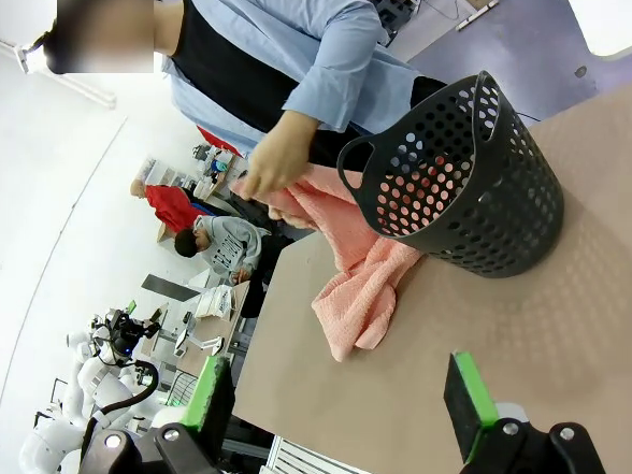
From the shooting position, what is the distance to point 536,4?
2.001m

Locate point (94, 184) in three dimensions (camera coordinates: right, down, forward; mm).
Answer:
(-2886, -705, 4463)

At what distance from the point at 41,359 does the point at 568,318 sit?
194.25 inches

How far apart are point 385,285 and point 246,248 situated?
237.4cm

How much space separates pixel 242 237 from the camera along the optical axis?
2.975 meters

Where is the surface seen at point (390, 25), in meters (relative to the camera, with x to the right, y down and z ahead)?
(0.854, -2.489, 4.036)

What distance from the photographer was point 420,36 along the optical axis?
3456mm

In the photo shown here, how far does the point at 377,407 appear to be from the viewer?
0.616 meters

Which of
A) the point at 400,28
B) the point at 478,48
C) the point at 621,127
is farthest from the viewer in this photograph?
the point at 400,28

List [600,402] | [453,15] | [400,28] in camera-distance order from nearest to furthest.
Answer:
1. [600,402]
2. [453,15]
3. [400,28]

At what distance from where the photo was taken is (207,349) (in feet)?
7.175

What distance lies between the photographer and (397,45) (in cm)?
388.5

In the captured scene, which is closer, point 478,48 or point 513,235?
point 513,235

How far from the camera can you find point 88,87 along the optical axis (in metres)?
4.429

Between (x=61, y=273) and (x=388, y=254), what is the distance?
4.579m

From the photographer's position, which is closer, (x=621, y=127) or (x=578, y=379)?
(x=578, y=379)

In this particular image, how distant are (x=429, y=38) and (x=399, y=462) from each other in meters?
3.643

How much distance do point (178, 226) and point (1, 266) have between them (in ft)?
7.783

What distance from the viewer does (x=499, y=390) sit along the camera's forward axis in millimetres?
436

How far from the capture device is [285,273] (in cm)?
125.6

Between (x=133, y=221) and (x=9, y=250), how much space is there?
172.7cm

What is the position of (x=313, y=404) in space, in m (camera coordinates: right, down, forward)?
(-0.007, 0.359, 0.780)

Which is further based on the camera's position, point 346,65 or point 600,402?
point 346,65
